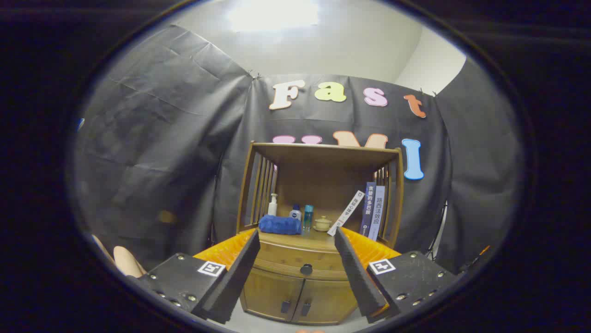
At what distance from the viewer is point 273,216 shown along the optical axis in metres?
0.608

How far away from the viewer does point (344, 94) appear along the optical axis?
104.9 cm

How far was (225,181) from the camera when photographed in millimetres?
838

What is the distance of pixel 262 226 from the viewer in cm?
52.6

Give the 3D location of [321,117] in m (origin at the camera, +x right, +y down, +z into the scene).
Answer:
(0.154, -0.443, 0.995)

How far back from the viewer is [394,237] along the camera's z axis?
1.182ft

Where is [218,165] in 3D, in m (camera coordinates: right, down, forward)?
(-0.507, -0.049, 0.852)

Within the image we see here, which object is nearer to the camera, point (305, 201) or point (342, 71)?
point (305, 201)

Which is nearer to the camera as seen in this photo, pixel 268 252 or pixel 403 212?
pixel 268 252

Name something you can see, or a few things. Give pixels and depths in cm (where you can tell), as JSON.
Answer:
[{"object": "desk", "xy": [300, 239], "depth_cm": 50.0}, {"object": "white pump bottle", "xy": [273, 205], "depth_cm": 72.1}, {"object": "folded blue cloth", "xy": [280, 225], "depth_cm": 54.3}, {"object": "wooden cabinet", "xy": [295, 296]}, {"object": "lidded pot", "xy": [322, 224], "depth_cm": 64.2}, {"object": "small white-capped bottle", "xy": [295, 213], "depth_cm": 72.0}]

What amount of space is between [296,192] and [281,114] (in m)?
0.677

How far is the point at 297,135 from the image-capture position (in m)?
0.975

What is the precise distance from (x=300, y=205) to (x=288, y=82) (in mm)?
1248

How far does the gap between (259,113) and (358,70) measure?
131.1 centimetres

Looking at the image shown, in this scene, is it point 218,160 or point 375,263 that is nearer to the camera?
point 375,263

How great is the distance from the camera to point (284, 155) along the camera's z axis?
641 mm

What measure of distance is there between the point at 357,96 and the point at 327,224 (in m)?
1.109

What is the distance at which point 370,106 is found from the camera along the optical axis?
38.05 inches
